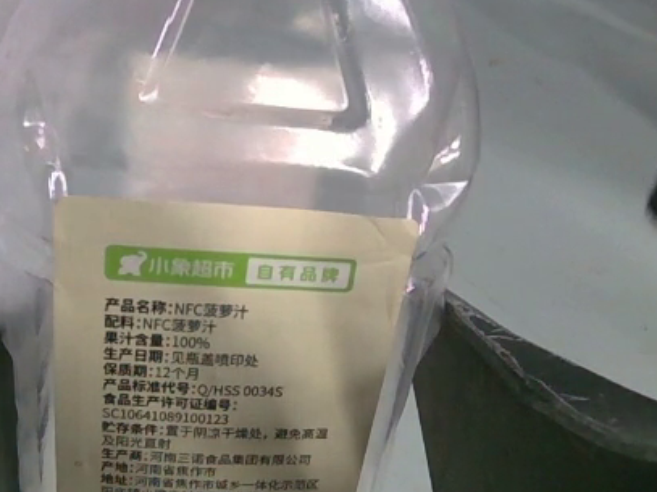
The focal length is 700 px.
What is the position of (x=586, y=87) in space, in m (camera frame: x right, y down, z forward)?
(0.214, -0.133, 0.603)

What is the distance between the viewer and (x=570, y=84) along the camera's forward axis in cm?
60.5

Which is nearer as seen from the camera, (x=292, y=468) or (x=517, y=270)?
(x=292, y=468)

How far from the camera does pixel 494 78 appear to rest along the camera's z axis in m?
0.61

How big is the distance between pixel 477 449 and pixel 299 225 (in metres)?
0.04

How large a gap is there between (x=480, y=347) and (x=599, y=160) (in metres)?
0.49

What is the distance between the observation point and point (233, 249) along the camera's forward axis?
4.17 inches

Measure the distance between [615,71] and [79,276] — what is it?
600 mm

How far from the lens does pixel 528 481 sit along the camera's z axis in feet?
0.28

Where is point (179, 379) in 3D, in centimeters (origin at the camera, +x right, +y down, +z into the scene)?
(-2.4, 2.1, 11.1)

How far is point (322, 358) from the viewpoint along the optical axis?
0.377 ft

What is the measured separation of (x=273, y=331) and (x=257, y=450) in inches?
0.87

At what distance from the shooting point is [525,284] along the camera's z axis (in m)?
0.49

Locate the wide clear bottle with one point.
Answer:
[238, 145]

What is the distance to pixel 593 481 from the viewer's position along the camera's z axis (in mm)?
70

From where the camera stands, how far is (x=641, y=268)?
49.5cm

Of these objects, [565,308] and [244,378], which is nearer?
[244,378]

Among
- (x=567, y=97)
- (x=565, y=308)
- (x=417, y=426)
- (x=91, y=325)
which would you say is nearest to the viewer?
(x=91, y=325)
